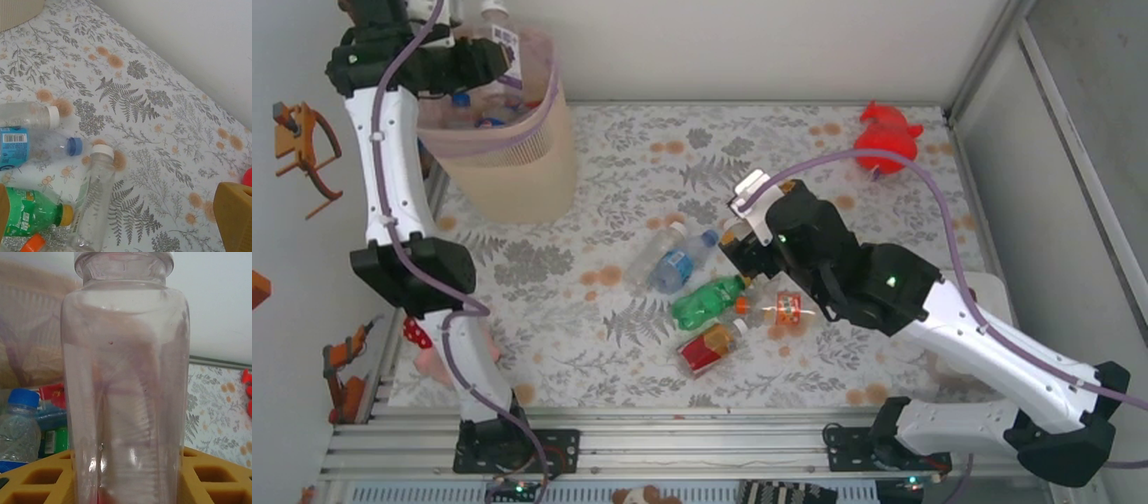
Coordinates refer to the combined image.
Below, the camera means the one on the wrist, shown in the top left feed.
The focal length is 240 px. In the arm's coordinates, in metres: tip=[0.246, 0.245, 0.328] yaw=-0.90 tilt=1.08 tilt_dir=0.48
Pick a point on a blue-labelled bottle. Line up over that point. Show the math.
Blue-labelled bottle: at (18, 147)
Going straight down, the gripper lands at: (42, 244)
Error right in the picture ~ -0.052 m
Error up in the picture ~ 0.116 m
Picture right, in the arm's axes = (cos(yaw), sin(yaw)) = (cos(-0.90), sin(-0.90)) = (0.622, -0.783)
Picture up, in the arm's axes = (-sin(yaw), cos(yaw)) = (0.783, 0.622)
Move = error right * picture right + error up * picture up = -0.052 * (0.622, -0.783) + 0.116 * (0.783, 0.622) = (0.058, 0.113) m
Goal = tip + move = (0.246, 0.245) + (0.058, 0.113) = (0.304, 0.358) m
Distance to move = sqrt(0.058**2 + 0.113**2) = 0.127 m
Lined up already (within 0.02 m)? 0.127 >= 0.02, so no
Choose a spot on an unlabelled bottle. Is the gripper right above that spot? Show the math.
Unlabelled bottle: at (6, 115)
Going straight down, the gripper lands at: (42, 244)
Error right in the picture ~ -0.080 m
Error up in the picture ~ 0.163 m
Picture right, in the arm's axes = (cos(yaw), sin(yaw)) = (cos(-0.90), sin(-0.90)) = (0.622, -0.783)
Picture up, in the arm's axes = (-sin(yaw), cos(yaw)) = (0.783, 0.622)
Move = error right * picture right + error up * picture up = -0.080 * (0.622, -0.783) + 0.163 * (0.783, 0.622) = (0.078, 0.164) m
Goal = tip + move = (0.246, 0.245) + (0.078, 0.164) = (0.324, 0.409) m
Distance to move = sqrt(0.078**2 + 0.164**2) = 0.182 m
Lined up (within 0.02 m)? 0.182 >= 0.02, so no
